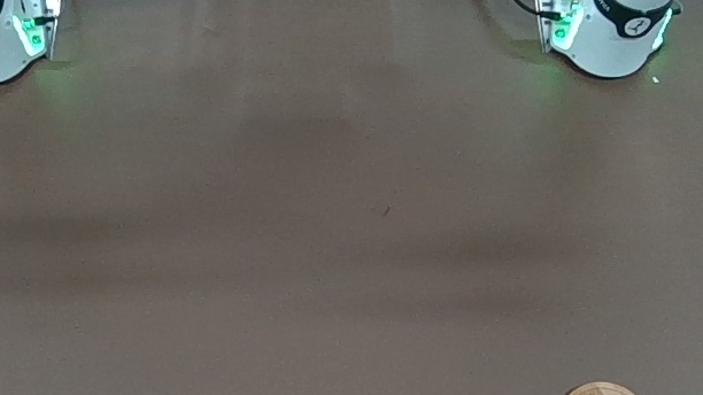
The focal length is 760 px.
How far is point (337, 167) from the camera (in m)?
1.227
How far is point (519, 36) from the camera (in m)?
1.313
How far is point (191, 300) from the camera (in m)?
1.146
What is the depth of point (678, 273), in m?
1.149
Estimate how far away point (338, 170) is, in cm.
122.3
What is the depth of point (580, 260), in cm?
116.0
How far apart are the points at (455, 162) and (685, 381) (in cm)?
47.6
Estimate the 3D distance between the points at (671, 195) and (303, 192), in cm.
58.2
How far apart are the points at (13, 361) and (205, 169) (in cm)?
42.2
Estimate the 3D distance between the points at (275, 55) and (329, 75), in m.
0.099
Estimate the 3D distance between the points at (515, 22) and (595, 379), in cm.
64.8
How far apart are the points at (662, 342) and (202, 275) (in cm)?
68.9
